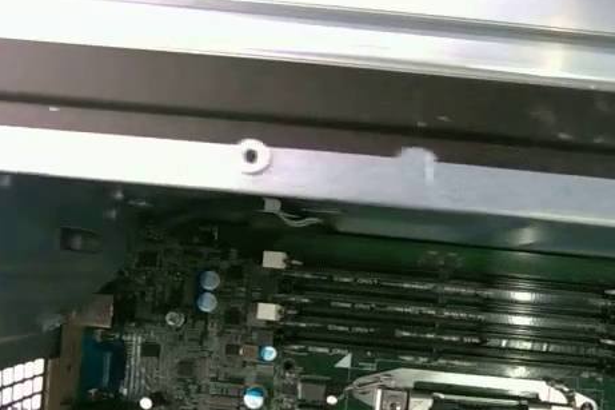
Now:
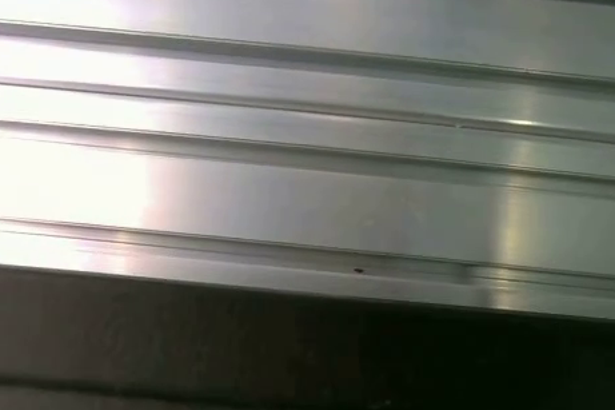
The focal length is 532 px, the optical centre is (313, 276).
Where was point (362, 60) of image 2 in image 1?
[511, 30]
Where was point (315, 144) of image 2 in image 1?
hidden
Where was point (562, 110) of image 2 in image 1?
out of view
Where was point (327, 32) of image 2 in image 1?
[481, 5]
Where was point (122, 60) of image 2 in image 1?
[301, 29]
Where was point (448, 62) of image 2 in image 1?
[586, 31]
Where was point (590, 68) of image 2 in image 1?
out of view
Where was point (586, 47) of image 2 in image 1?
out of view
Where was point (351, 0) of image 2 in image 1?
out of view
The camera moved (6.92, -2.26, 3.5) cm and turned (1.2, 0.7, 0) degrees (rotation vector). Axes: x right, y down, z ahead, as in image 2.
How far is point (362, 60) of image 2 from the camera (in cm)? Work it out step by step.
Same point in image 1: (511, 30)
Lens distortion: small
Corrected for the turn = (511, 30) rotated by (-1.2, -0.7, 0) degrees = (502, 44)
Shift in x = 502 - 362 = 140 px
Pixels from centre = 502 - 313 = 189 px
Depth = (focal length * move right - pixels from centre * move ahead) / shift = (532 * 6.92 - 189 * 3.5) / 140 = (3681.44 - 661.5) / 140 = 3019.94 / 140 = 21.6 cm
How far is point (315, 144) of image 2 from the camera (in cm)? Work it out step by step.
Same point in image 1: hidden, so can't triangulate
Depth ≈ 21.4 cm
